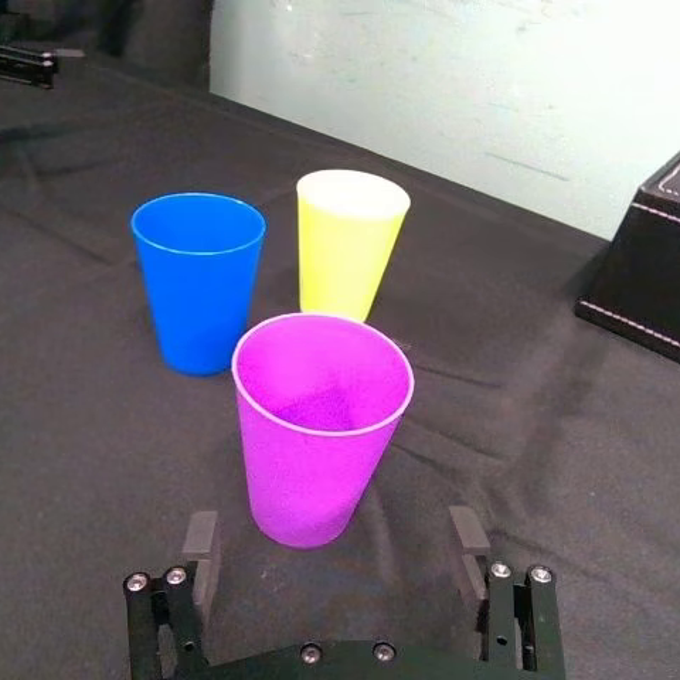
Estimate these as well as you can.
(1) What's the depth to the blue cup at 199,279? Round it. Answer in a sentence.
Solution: The blue cup at 199,279 lies at roughly 10 inches from the camera.
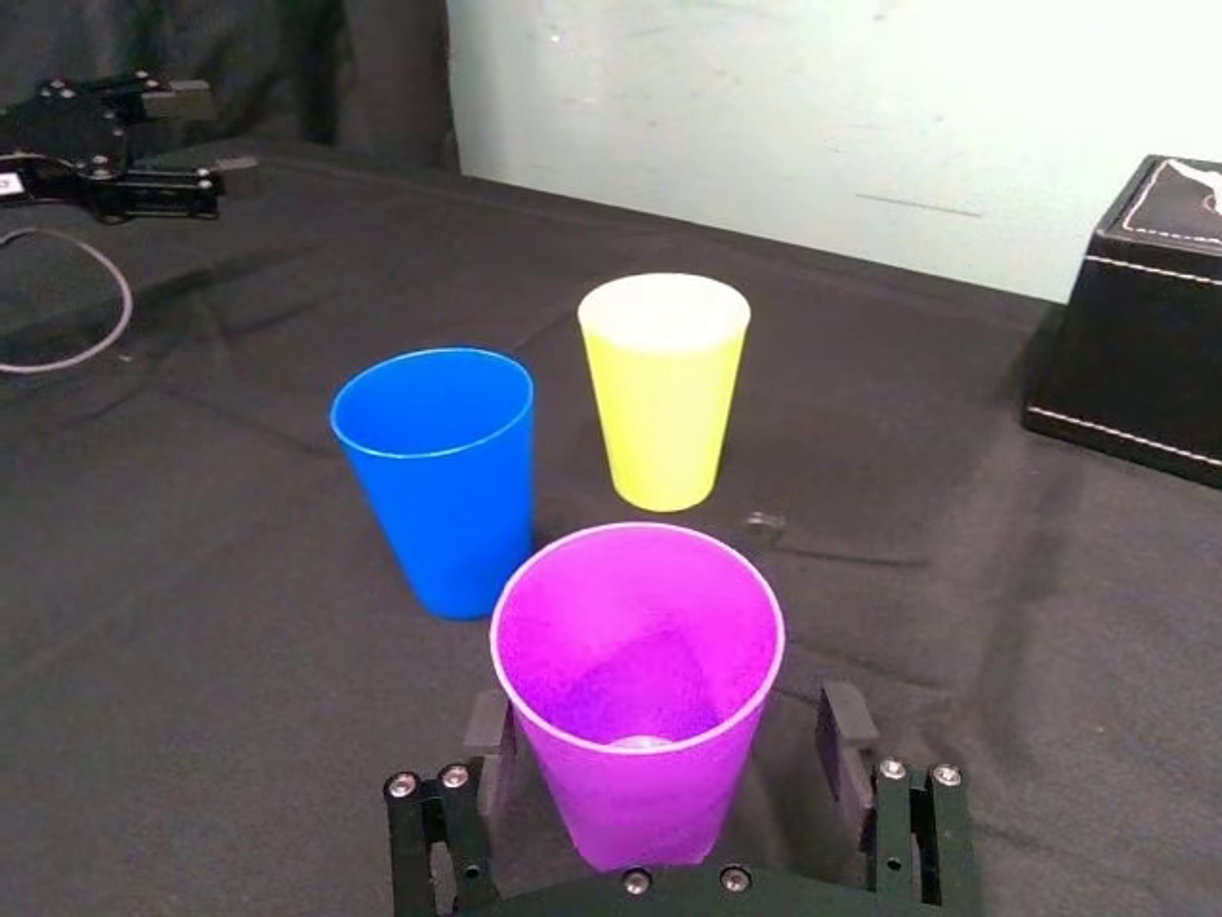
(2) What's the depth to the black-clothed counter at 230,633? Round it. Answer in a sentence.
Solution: The black-clothed counter at 230,633 lies at roughly 11 inches from the camera.
